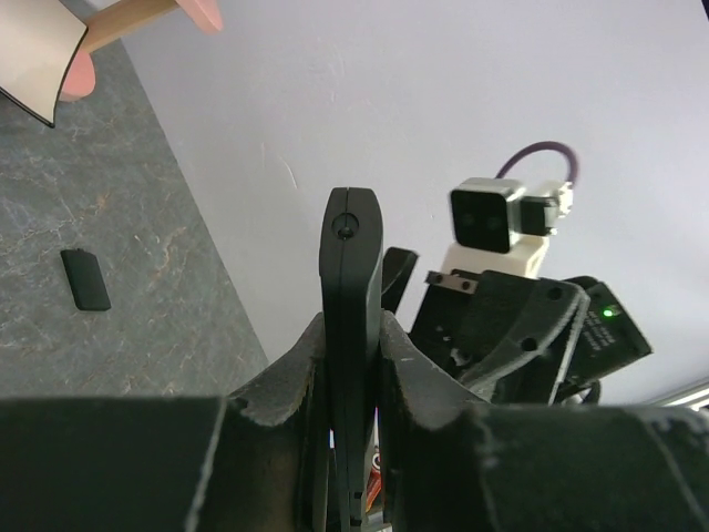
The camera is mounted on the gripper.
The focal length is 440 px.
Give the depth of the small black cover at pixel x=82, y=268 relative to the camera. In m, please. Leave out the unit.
0.390
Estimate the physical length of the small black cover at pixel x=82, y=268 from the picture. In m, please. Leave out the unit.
0.060
